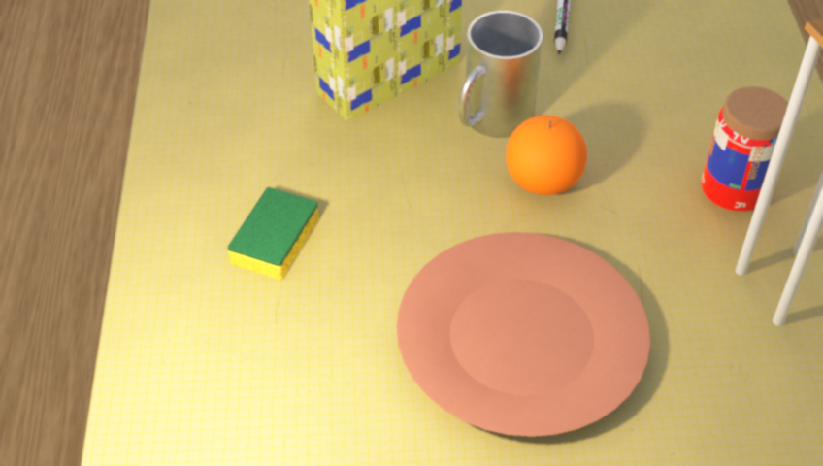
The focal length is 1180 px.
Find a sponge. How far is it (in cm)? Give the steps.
Pixel: (274, 233)
Endpoints: (248, 216), (300, 248)
Size in the image = sqrt((300 - 248)^2 + (248 - 216)^2) = 61 px
True size ≈ 6.3 cm
Distance = focal length * true size / size in the image = 1180 * 6.3 / 61 = 121.9 cm
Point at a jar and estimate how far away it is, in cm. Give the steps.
Pixel: (742, 148)
Endpoints: (722, 207), (760, 87)
Size in the image = sqrt((760 - 722)^2 + (207 - 87)^2) = 126 px
True size ≈ 13.0 cm
Distance = focal length * true size / size in the image = 1180 * 13.0 / 126 = 121.7 cm
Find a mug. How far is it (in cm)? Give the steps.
Pixel: (500, 79)
Endpoints: (493, 137), (507, 10)
Size in the image = sqrt((507 - 493)^2 + (137 - 10)^2) = 128 px
True size ≈ 13.7 cm
Distance = focal length * true size / size in the image = 1180 * 13.7 / 128 = 126.3 cm
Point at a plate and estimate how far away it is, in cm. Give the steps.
Pixel: (523, 334)
Endpoints: (397, 322), (650, 345)
Size in the image = sqrt((650 - 397)^2 + (345 - 322)^2) = 254 px
True size ≈ 23.6 cm
Distance = focal length * true size / size in the image = 1180 * 23.6 / 254 = 109.6 cm
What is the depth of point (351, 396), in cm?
107.7
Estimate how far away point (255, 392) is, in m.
1.08
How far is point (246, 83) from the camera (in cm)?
136.1
